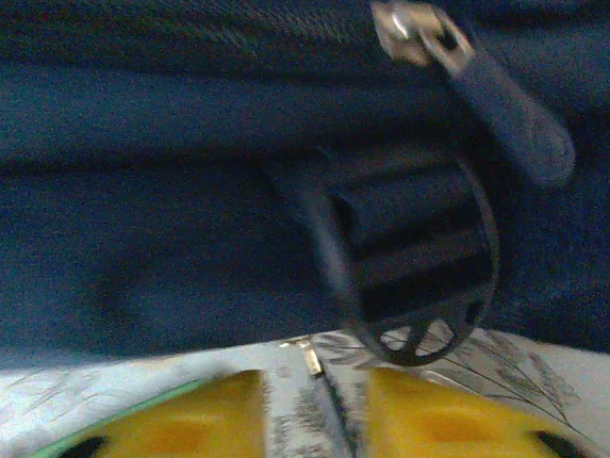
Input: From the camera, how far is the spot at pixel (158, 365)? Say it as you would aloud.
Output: Fifteen centimetres
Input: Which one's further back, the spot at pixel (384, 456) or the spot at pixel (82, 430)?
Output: The spot at pixel (82, 430)
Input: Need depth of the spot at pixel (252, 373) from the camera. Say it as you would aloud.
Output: Nine centimetres
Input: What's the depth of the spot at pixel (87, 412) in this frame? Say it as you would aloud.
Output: Fifteen centimetres
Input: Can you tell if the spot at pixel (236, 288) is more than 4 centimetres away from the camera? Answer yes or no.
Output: Yes
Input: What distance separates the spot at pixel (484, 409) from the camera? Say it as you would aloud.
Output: Seven centimetres
